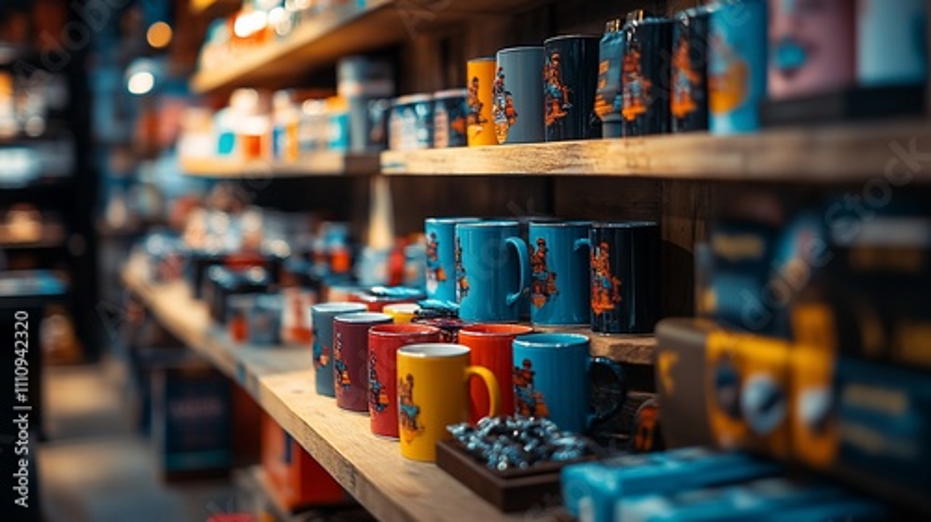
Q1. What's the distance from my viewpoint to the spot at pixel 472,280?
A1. 1.65m

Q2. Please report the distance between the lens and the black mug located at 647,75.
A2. 1.36m

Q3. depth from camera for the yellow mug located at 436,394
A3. 1.44m

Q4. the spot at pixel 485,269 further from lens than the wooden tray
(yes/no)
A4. yes

